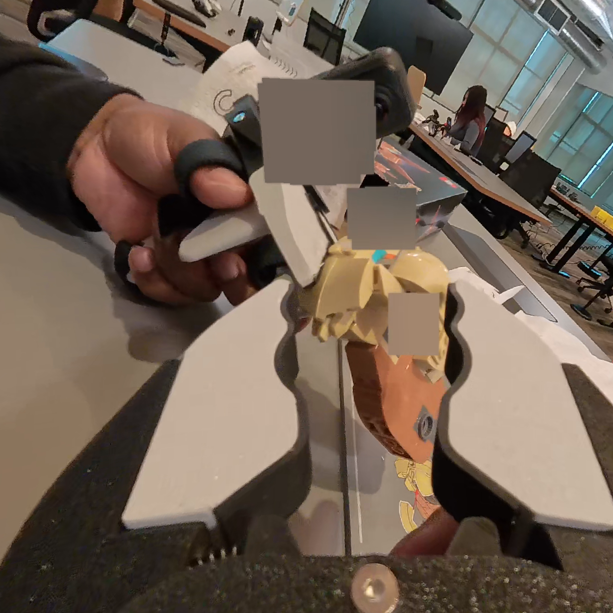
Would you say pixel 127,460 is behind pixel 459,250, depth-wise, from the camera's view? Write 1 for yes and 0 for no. 0
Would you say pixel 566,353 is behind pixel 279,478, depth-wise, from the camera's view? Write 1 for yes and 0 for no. 1
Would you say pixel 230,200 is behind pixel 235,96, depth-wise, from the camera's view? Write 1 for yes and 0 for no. 0
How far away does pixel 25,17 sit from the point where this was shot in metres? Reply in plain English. From the viewpoint of this photo, pixel 25,17 is 3.275m away.
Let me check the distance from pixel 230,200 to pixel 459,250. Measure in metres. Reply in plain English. The distance from pixel 230,200 to pixel 459,250 is 0.530m.
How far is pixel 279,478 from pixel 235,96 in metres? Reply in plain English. The distance from pixel 279,478 to pixel 235,96 is 0.456m.
